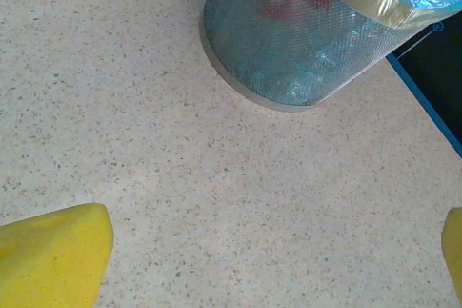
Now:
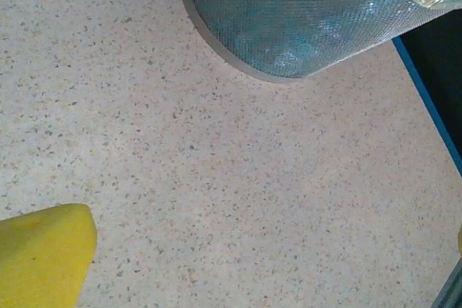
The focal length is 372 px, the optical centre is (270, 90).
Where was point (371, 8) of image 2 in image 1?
[353, 35]
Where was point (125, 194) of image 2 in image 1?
[176, 209]
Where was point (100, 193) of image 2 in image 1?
[156, 209]
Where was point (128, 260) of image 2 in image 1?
[183, 263]
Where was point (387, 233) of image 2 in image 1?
[410, 236]
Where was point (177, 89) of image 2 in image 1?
[209, 123]
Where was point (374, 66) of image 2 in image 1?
[378, 90]
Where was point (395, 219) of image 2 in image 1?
[417, 224]
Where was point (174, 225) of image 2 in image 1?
[218, 233]
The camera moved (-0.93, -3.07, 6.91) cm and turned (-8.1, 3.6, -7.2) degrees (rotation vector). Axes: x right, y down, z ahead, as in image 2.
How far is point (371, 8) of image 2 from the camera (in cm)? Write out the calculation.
Same point in image 1: (353, 35)
Lens distortion: small
Corrected for the turn = (353, 35) rotated by (8.1, -3.6, 7.2) degrees = (341, -9)
Disparity in x = 341 - 371 = -30 px
Pixels from centre = 341 - 270 = 71 px
Depth = (focal length · move right - pixels from centre · move ahead) / disparity = (372 · (-0.93) - 71 · 6.91) / (-30) = (-345.96 - 490.61) / (-30) = -836.57 / (-30) = 27.9 cm
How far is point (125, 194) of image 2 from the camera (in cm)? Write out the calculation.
Same point in image 1: (176, 209)
Lens distortion: small
Corrected for the turn = (176, 209) rotated by (8.1, -3.6, 7.2) degrees = (143, 141)
Disparity in y = 141 - 194 = -53 px
Pixels from centre = 141 - 90 = 51 px
Depth = (focal length · move down - pixels from centre · move ahead) / disparity = (372 · (-3.07) - 51 · 6.91) / (-53) = (-1142.04 - 352.41) / (-53) = -1494.45 / (-53) = 28.2 cm
